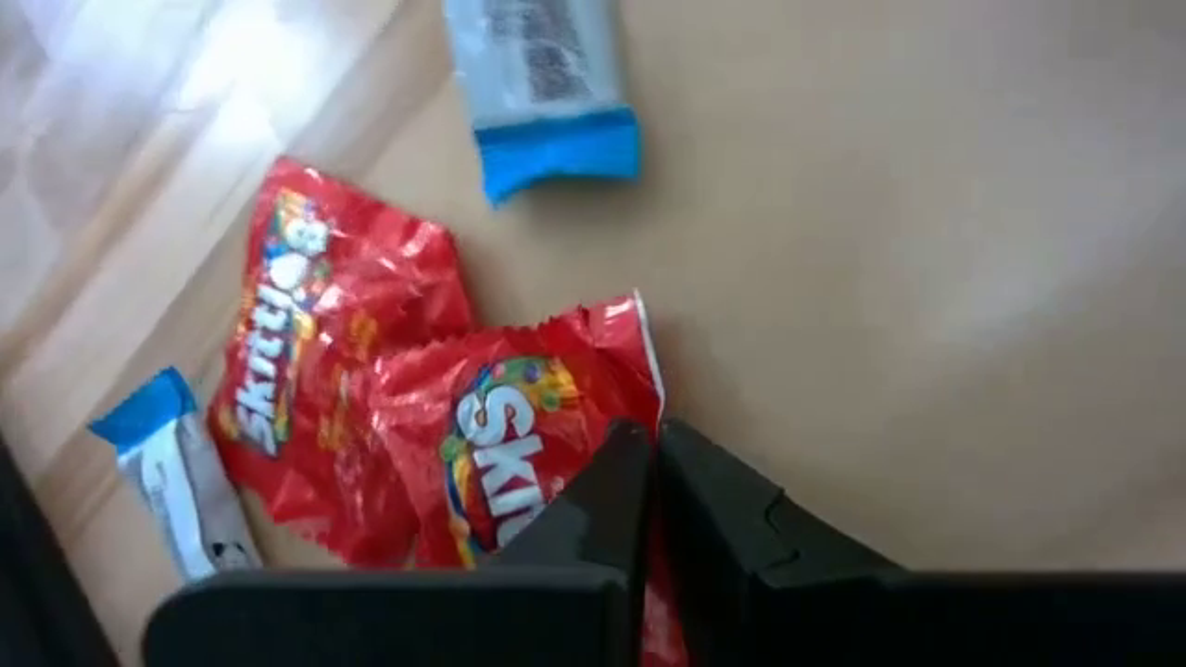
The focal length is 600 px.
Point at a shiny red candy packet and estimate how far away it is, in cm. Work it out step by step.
Pixel: (353, 276)
Edges: (291, 528), (380, 202)
Size in pixels = sqrt((380 - 291)^2 + (528 - 202)^2) = 338 px
Real size ≈ 8.0 cm
Depth = focal length * real size / size in pixels = 600 * 8.0 / 338 = 14.2 cm
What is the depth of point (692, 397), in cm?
11.4
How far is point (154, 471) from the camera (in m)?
0.147
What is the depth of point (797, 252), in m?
0.106
